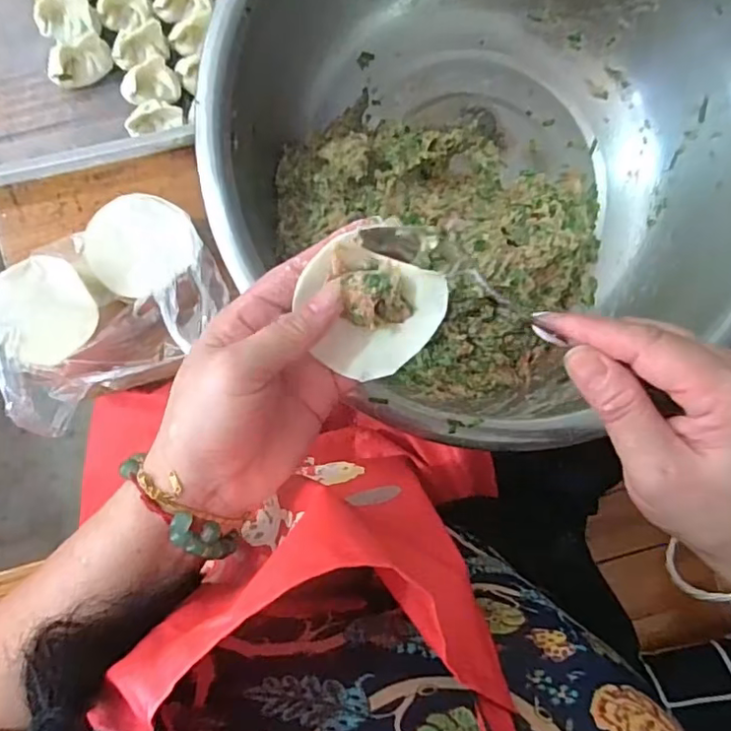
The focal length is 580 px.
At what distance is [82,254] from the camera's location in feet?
1.365

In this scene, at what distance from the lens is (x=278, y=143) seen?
17.67 inches

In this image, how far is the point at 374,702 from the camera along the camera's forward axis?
218mm

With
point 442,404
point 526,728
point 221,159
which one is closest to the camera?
point 526,728

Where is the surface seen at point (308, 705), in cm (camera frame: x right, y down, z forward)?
(-2.2, 13.1, 21.3)

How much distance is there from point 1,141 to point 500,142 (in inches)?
16.11

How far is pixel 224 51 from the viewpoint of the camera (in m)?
0.360

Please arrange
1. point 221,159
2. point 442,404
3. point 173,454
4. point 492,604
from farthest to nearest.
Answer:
point 442,404 > point 221,159 > point 492,604 > point 173,454

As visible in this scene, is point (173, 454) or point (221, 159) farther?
point (221, 159)

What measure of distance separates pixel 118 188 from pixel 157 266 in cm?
10.6

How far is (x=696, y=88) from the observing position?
0.449 m

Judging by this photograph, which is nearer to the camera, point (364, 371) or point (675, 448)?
point (675, 448)

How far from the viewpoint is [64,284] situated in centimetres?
40.7

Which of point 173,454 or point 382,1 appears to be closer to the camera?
point 173,454

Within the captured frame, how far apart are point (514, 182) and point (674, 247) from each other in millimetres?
137

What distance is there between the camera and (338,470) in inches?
15.77

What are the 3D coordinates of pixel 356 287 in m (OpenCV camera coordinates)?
(-0.005, -0.035, 0.274)

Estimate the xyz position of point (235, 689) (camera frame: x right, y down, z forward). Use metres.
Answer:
(-0.050, 0.126, 0.216)

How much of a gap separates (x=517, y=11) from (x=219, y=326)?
0.391 metres

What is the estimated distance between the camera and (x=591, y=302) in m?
0.496

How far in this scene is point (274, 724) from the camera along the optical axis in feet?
0.671

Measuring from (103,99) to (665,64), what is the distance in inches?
17.23

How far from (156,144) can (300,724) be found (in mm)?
429
